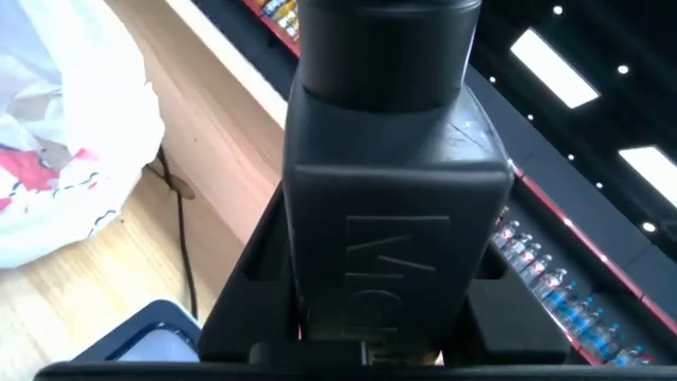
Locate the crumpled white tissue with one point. Not in this picture
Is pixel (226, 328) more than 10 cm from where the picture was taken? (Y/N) N
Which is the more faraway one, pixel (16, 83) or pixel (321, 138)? Pixel (16, 83)
